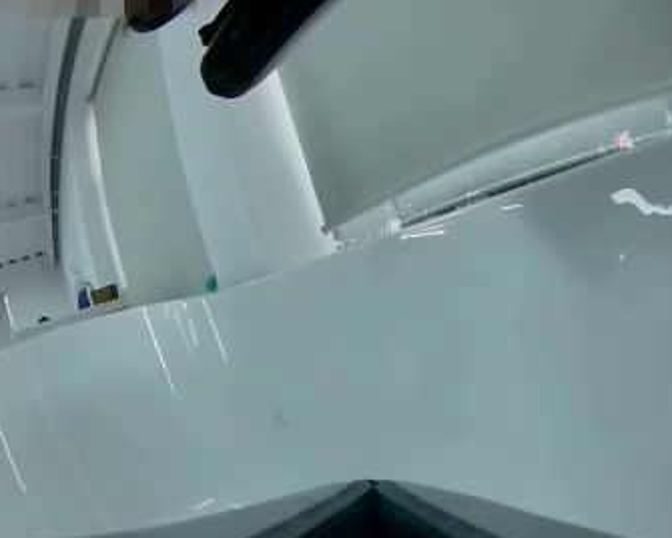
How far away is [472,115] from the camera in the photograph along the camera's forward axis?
0.418 m

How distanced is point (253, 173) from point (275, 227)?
0.105 meters

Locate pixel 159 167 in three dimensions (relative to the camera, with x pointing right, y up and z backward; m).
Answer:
(-0.697, 0.414, -1.152)

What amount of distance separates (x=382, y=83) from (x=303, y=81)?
195mm

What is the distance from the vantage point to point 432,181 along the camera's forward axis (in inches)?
18.66

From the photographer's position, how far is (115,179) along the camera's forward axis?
157.0 centimetres

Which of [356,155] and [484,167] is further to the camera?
[356,155]

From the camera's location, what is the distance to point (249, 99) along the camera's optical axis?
57.7 cm

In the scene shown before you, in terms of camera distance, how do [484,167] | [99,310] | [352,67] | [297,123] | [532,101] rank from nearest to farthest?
[532,101], [484,167], [352,67], [297,123], [99,310]

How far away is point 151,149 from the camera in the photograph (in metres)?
1.192

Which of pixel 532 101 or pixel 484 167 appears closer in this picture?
pixel 532 101

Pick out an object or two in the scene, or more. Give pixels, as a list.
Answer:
- bare tub wall (640, 346)

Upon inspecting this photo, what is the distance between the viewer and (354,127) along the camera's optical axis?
1.825 feet

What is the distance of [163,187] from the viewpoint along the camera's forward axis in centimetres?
115.1

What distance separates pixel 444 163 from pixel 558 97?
0.192 metres

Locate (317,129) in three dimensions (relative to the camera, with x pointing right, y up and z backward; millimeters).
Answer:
(-40, 282, -611)

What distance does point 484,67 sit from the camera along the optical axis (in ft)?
1.293

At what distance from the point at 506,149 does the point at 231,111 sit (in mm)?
469
